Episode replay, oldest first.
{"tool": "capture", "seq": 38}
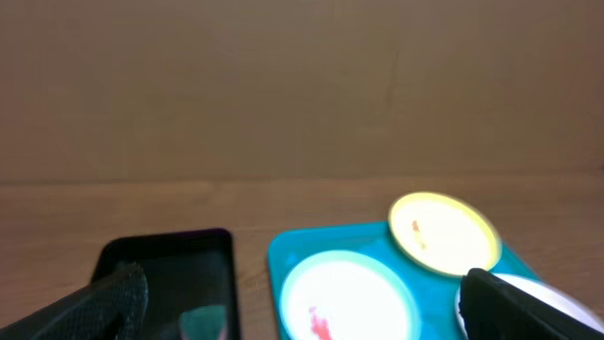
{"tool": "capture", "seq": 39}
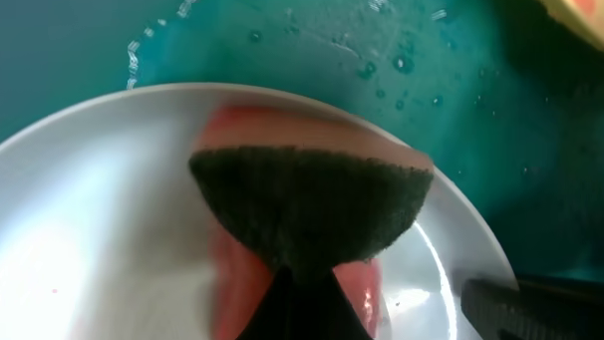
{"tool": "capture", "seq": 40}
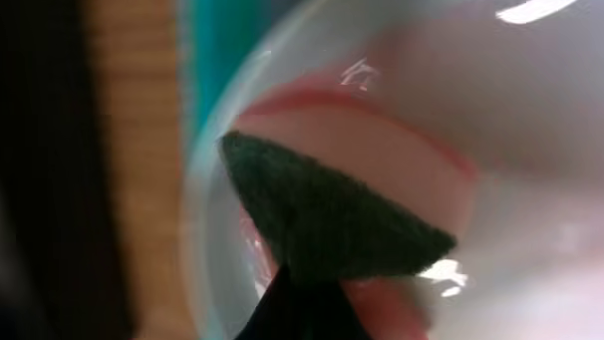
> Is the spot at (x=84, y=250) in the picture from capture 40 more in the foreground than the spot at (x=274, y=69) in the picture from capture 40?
no
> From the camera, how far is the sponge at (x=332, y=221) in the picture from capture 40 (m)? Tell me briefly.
I'd say 0.08 m.
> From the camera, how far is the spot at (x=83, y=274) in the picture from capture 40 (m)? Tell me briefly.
Roughly 0.12 m from the viewpoint.
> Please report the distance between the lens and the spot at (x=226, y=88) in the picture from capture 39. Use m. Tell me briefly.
Its depth is about 0.09 m.
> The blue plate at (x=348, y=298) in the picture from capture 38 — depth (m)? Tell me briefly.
The camera is 0.46 m from the blue plate at (x=348, y=298) in the picture from capture 38.
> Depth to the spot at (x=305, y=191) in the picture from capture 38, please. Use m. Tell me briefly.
Looks like 0.69 m.
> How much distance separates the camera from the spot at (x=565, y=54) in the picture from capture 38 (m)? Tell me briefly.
0.67 m.
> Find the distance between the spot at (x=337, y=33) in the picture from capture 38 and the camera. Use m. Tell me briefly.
Around 0.59 m.
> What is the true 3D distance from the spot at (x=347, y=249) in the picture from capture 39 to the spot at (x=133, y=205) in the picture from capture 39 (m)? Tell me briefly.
The distance is about 0.07 m.
